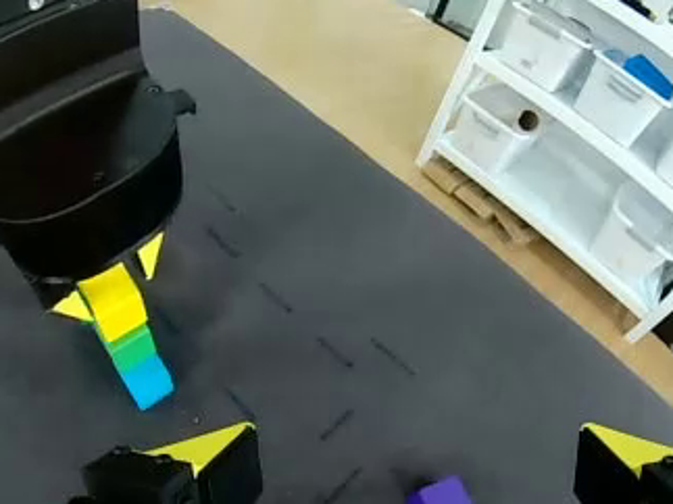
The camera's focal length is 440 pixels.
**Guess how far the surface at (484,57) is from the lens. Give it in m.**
Its depth is about 1.337 m.

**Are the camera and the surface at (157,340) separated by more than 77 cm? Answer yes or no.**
no

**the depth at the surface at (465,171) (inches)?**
Maybe 63.4 in.

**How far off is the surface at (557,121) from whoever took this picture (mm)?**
The depth is 1692 mm.

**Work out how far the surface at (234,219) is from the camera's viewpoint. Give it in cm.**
Roughly 40.9 cm from the viewpoint.

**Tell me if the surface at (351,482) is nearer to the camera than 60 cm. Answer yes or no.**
yes

